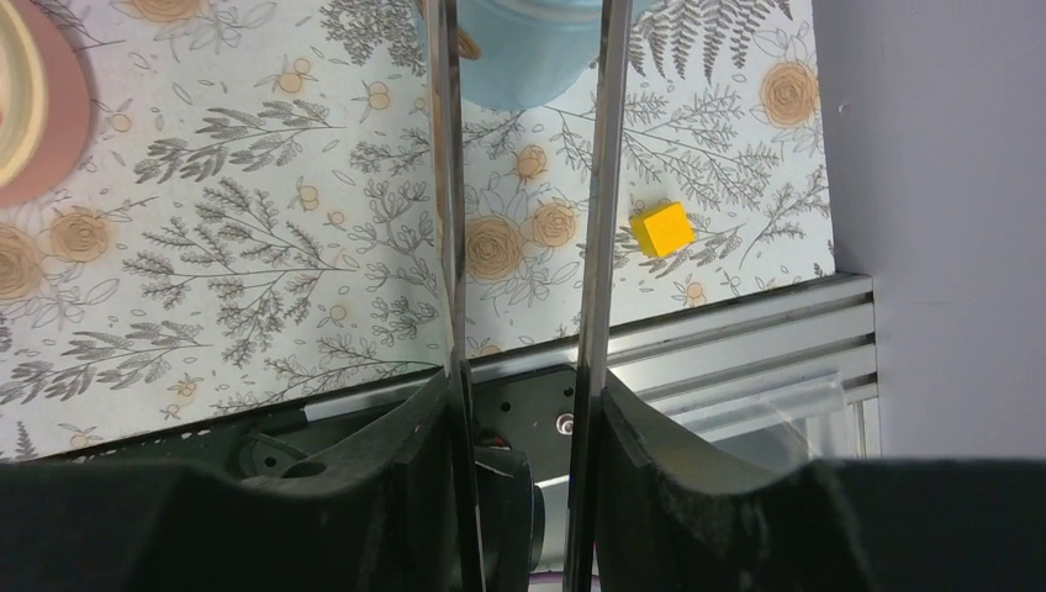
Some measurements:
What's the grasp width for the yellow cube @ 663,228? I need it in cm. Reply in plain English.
That'd be about 3.1 centimeters.
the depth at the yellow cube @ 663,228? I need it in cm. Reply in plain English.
That's 31.3 centimeters.
